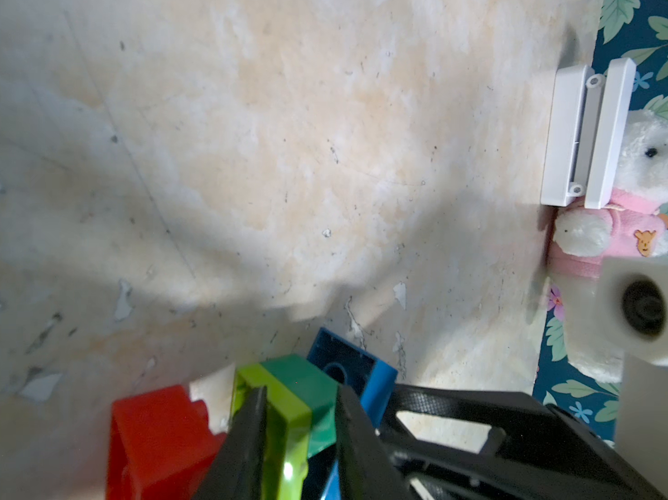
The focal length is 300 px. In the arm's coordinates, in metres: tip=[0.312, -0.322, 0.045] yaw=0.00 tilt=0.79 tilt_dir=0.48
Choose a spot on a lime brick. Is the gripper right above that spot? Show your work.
Lime brick: pixel (286, 404)
Going straight down, the gripper lands at: (304, 402)
Offset right in the image: about -0.006 m
Offset up in the image: about 0.001 m
Image right, in the arm's axes = (cos(yaw), sin(yaw)) = (cos(0.00), sin(0.00)) = (1.000, 0.000)
Image up, in the arm's axes = (-sin(yaw), cos(yaw)) = (0.000, 1.000)
Move = offset right * image right + offset up * image up = -0.006 * (1.000, 0.000) + 0.001 * (0.000, 1.000) = (-0.006, 0.001) m
New position = tip + move = (0.312, -0.322) + (-0.006, 0.001) = (0.306, -0.321) m
Length of the move = sqrt((-0.006)^2 + 0.001^2) = 0.006 m
Lined up (within 0.02 m)? 0.006 < 0.02, so yes
